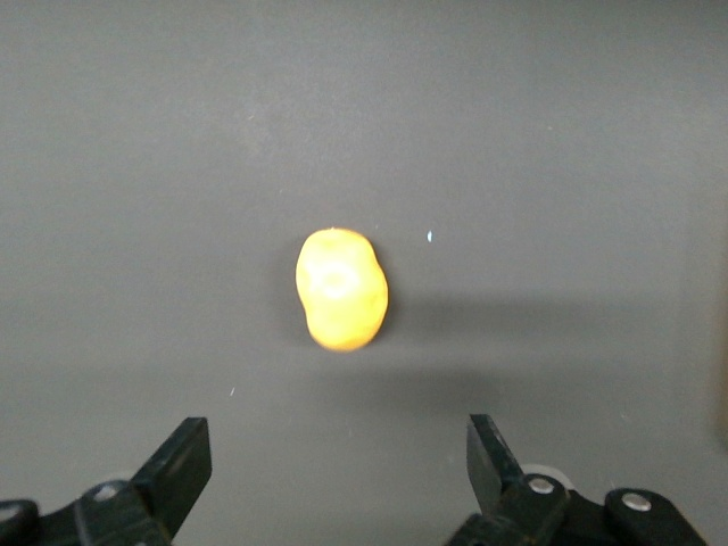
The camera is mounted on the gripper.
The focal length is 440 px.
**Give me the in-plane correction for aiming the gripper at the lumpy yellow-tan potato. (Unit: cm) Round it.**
Centering the claw on the lumpy yellow-tan potato means moving it 1 centimetre left and 5 centimetres up.

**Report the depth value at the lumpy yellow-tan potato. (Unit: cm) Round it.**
The distance from the camera to the lumpy yellow-tan potato is 32 centimetres.

